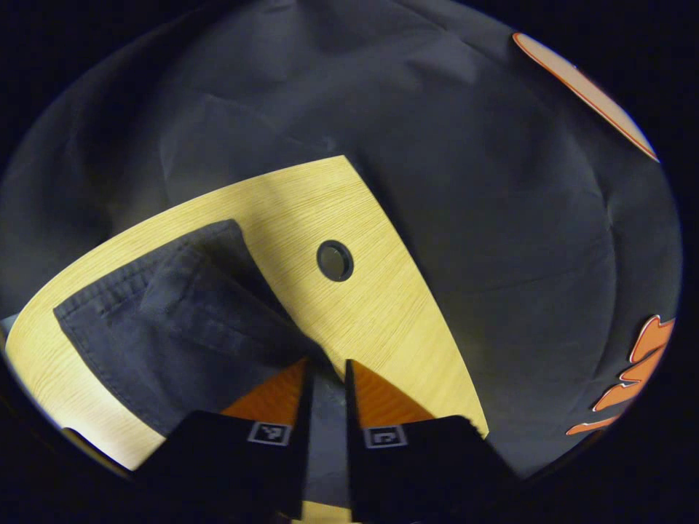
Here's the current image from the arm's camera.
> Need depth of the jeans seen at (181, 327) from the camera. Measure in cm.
Its depth is about 17.0 cm.
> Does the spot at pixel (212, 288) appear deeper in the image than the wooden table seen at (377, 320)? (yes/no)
no
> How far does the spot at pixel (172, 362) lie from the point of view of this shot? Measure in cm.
Looks like 15.2 cm.
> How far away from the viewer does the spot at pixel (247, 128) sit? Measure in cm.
Roughly 38.5 cm from the viewpoint.
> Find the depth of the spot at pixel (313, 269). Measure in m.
The spot at pixel (313, 269) sits about 0.290 m away.
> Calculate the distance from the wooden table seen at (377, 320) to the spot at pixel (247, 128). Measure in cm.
Around 49.7 cm, point to point.
